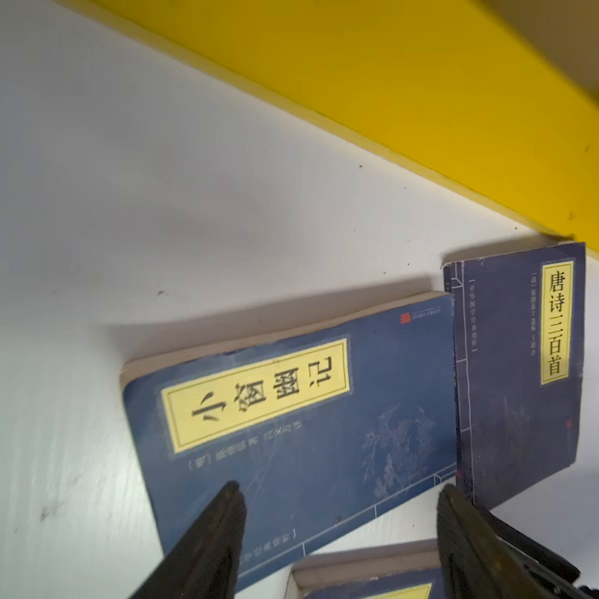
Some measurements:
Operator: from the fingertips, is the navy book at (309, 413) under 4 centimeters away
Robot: no
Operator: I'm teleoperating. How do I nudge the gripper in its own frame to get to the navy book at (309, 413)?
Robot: 1.7 centimeters to the left, 4.4 centimeters down, 7.8 centimeters forward
